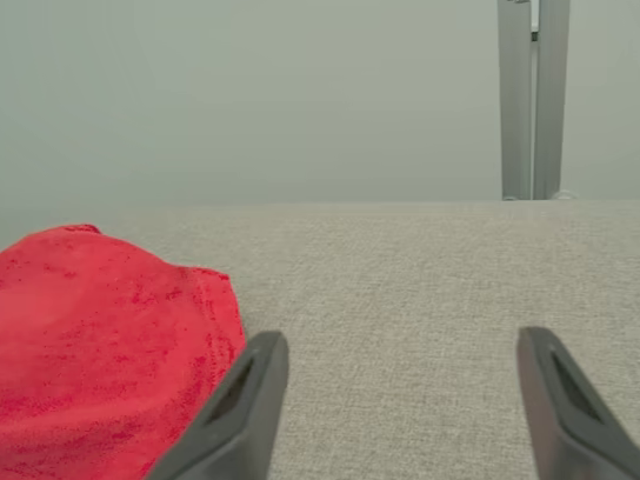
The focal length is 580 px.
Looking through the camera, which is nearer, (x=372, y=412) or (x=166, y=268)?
(x=372, y=412)

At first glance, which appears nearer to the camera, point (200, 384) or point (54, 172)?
point (200, 384)

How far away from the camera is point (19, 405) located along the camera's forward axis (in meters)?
0.255

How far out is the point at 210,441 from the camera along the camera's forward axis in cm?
8.2

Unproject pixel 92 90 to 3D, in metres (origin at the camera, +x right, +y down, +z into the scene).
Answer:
(-0.326, -0.213, 0.891)

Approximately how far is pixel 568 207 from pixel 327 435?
0.277 m

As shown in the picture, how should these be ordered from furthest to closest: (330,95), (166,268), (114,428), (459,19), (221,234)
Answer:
(330,95) > (459,19) > (221,234) > (166,268) > (114,428)

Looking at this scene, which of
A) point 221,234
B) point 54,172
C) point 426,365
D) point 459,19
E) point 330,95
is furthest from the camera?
point 54,172

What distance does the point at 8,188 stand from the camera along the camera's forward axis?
3.467ft

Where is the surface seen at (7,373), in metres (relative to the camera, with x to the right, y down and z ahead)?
(-0.138, 0.059, 0.263)

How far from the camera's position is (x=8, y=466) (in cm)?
23.6

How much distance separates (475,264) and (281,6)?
1.651 ft

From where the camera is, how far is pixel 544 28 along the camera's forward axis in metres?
0.651

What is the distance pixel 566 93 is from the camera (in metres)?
0.674

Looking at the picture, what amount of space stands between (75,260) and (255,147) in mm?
556

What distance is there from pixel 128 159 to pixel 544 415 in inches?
36.28

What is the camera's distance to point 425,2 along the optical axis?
2.225 ft

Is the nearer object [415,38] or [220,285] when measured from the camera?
[220,285]

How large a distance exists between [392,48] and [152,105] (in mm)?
361

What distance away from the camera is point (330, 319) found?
12.93 inches

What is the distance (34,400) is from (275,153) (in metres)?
0.613

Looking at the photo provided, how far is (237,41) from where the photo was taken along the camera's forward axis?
2.552 feet

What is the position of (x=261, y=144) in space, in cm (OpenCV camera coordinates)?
(-8.0, -13.1, 83.7)
